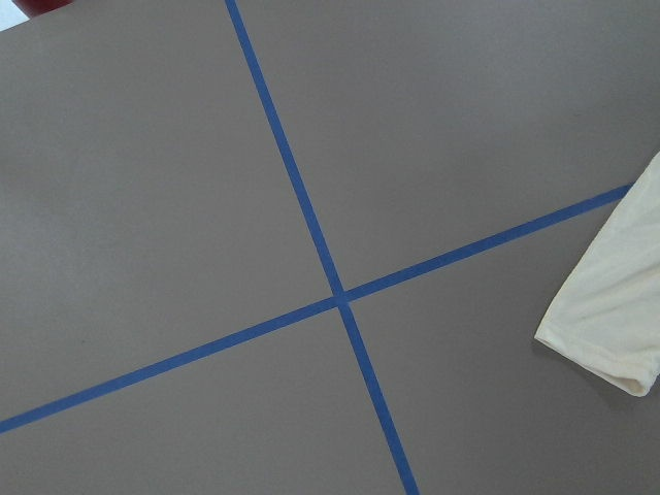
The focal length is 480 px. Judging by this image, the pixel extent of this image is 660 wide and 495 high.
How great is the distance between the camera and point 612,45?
444 mm

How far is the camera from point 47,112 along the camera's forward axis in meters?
0.47

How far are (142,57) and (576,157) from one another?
421 millimetres

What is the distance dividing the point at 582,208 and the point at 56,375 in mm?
476

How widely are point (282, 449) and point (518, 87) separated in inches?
14.98

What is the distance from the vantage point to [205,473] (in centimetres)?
38.7

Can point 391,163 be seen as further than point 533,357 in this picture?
Yes

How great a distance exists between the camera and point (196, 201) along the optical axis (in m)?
0.44

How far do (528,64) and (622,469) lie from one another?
354mm

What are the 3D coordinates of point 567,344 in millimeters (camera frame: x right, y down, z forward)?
(190, 76, 385)

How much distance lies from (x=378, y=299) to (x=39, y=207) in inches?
12.82

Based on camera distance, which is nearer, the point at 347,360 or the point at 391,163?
the point at 347,360

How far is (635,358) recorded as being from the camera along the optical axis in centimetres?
37.6

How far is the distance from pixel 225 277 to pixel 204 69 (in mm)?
207

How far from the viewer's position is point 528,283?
404 mm

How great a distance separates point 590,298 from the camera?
391 mm

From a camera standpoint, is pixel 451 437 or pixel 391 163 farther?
pixel 391 163

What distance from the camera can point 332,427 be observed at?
1.277ft

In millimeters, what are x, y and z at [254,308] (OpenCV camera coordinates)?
(-66, 51, 414)

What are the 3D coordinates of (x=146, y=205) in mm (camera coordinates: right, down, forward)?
(-168, -41, 440)

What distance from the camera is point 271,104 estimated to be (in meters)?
0.45
